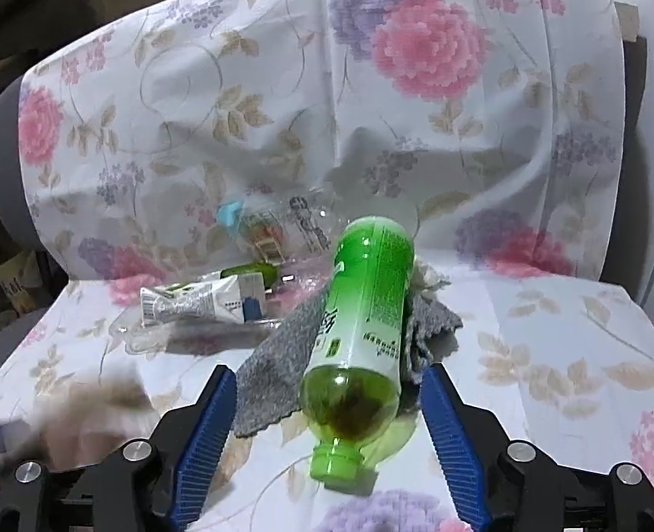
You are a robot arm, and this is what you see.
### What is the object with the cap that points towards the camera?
It is a green plastic bottle with a label around it.

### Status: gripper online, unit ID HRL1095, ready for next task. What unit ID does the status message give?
HRL1095

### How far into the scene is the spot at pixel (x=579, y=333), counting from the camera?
approx. 11.3 inches

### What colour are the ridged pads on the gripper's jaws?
Blue

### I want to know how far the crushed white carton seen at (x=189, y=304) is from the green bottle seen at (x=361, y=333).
approx. 6.1 inches

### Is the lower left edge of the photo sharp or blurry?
Blurry

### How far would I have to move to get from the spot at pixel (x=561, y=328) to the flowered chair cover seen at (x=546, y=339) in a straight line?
approx. 0.8 inches

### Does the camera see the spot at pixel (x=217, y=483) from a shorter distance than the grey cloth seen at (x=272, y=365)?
yep

